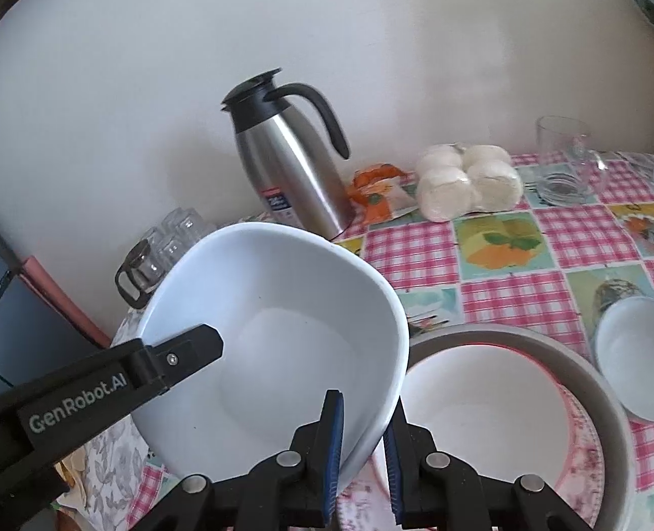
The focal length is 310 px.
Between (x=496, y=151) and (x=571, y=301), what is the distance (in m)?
0.23

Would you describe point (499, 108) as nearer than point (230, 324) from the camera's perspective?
No

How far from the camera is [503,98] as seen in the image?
44.0 cm

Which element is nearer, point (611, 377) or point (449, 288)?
point (611, 377)

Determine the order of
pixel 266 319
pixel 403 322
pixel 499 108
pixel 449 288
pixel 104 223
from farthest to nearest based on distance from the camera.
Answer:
pixel 104 223 → pixel 499 108 → pixel 449 288 → pixel 266 319 → pixel 403 322

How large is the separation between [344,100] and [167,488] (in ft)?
2.17

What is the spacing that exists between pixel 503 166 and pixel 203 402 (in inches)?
16.05

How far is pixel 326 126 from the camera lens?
37.6 cm

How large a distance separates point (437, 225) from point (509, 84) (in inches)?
12.83

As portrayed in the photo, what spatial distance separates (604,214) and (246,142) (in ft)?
1.66

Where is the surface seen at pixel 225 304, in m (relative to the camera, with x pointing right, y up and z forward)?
(-0.052, -0.019, 0.151)

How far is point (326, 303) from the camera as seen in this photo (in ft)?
0.47

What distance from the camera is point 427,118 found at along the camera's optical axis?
1.665 ft

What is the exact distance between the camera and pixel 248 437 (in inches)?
5.14

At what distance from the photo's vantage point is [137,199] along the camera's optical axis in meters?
0.74

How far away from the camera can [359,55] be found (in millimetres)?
452

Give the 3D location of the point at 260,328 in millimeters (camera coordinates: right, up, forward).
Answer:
(-37, -33, 164)

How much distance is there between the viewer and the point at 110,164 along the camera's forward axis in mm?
666

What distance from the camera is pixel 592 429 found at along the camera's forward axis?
4.77 inches

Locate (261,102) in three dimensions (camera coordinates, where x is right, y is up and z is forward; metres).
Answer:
(-0.091, 0.222, 0.373)

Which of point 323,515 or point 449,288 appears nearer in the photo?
point 323,515

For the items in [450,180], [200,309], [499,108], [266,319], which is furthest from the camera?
[499,108]

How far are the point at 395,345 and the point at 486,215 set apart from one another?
0.35 m
